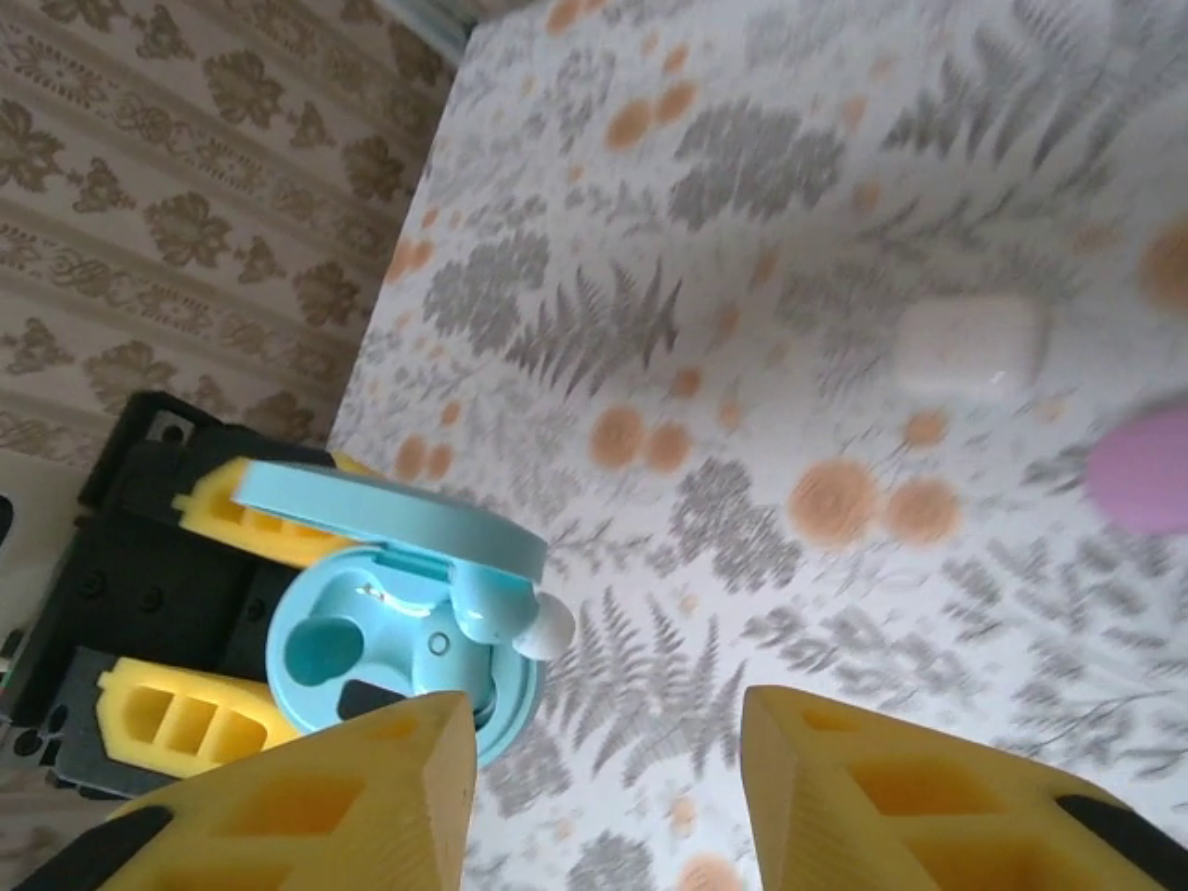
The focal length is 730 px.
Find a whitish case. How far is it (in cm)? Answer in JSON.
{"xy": [966, 344], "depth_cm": 30.4}
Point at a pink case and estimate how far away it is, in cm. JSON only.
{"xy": [1142, 464], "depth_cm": 25.0}
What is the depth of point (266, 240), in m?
0.695
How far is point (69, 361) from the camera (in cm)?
59.9
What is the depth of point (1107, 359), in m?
0.287
